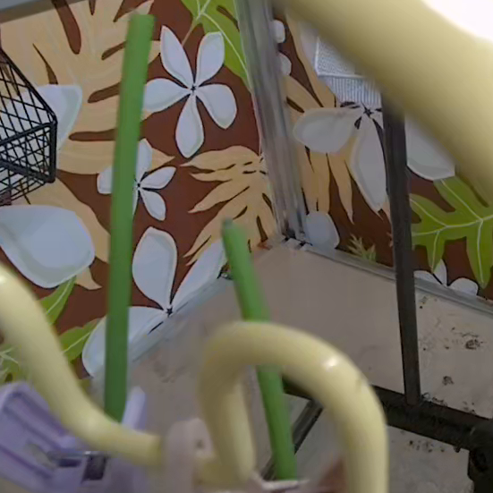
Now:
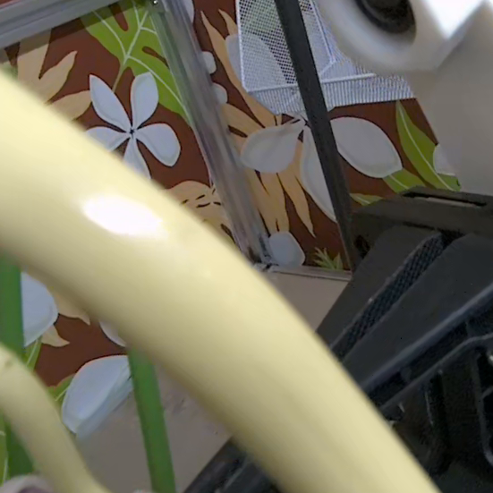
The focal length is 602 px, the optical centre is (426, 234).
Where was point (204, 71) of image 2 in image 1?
[273, 39]
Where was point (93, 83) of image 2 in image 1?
[164, 34]
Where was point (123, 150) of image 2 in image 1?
[181, 106]
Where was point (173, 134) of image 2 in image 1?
[232, 97]
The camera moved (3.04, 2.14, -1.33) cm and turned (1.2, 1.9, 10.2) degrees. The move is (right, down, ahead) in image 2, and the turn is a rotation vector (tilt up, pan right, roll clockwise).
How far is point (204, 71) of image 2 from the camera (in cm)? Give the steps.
Match in image 1: (273, 39)
Lens distortion: small, but non-square pixels can throw off triangulation
Depth by eye ≈ 79.6 cm
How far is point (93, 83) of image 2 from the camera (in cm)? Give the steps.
Match in image 1: (164, 34)
Lens distortion: small, but non-square pixels can throw off triangulation
Depth by eye ≈ 68.1 cm
